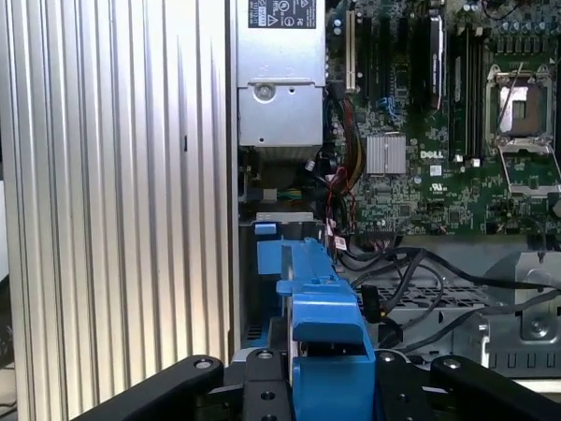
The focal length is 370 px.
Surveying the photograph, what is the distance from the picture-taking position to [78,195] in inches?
18.33

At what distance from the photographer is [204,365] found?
104 mm

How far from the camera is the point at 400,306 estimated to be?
0.37 meters

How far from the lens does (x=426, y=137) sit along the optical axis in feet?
1.41

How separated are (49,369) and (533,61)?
0.70 meters

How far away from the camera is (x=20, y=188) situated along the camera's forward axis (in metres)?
0.47

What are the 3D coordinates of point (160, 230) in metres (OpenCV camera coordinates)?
(-0.151, 0.025, 0.465)

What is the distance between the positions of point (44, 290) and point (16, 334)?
66 millimetres

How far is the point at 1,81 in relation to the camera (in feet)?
1.52

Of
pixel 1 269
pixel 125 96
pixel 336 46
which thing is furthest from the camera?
pixel 1 269

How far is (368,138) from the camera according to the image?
1.402ft

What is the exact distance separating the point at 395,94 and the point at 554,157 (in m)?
0.20

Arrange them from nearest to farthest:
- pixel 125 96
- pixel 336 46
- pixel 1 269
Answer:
pixel 336 46 → pixel 125 96 → pixel 1 269

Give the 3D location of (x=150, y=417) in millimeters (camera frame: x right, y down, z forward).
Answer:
(-30, 48, 85)

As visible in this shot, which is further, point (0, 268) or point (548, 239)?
point (0, 268)

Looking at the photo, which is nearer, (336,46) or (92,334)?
(336,46)

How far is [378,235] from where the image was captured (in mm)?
435

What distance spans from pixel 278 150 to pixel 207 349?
0.29 metres

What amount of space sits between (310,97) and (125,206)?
0.29m

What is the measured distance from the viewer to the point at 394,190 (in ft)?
1.42

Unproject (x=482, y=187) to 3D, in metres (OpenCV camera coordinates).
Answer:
(0.238, -0.027, 0.432)

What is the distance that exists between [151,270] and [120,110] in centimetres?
20.3
